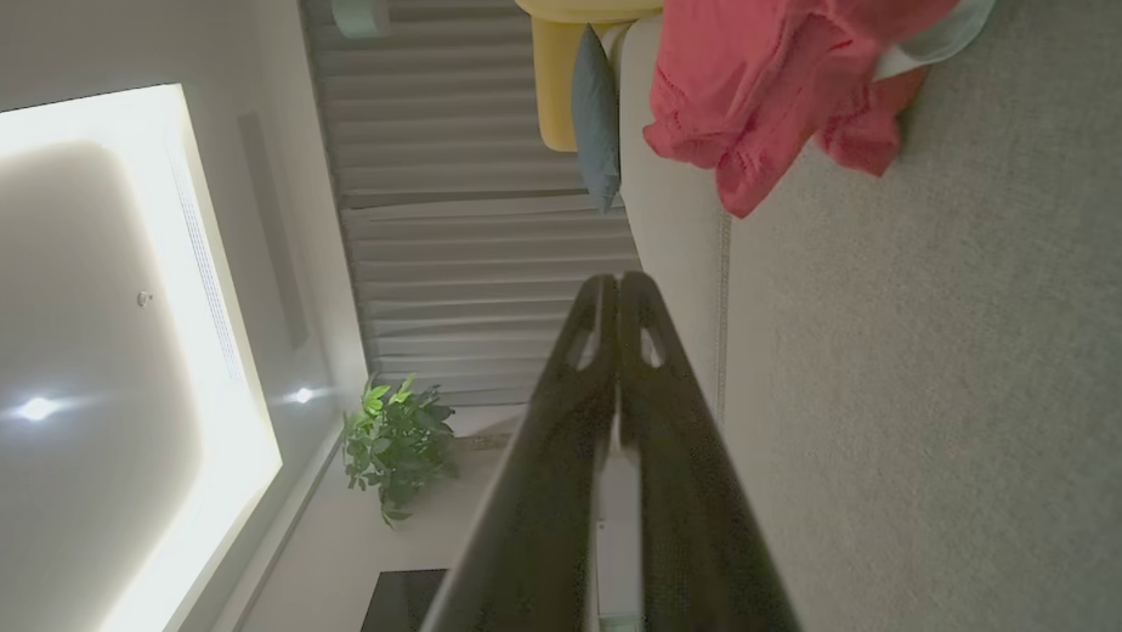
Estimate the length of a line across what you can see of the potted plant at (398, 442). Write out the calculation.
True size ≈ 70.1 cm
Opposite edges: (350, 484), (442, 405)
Apparent size = √((442 - 350)² + (484 - 405)²) = 121 px
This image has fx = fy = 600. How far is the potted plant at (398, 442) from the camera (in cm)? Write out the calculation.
Distance from the camera = focal length · true size / apparent size = 600 · 70.1 / 121 = 347.6 cm
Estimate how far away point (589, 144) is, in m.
1.904
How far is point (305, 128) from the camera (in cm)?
375.6
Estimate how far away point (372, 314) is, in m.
4.250
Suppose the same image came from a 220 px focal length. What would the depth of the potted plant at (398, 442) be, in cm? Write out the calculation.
Distance from the camera = focal length · true size / apparent size = 220 · 70.1 / 121 = 127.5 cm
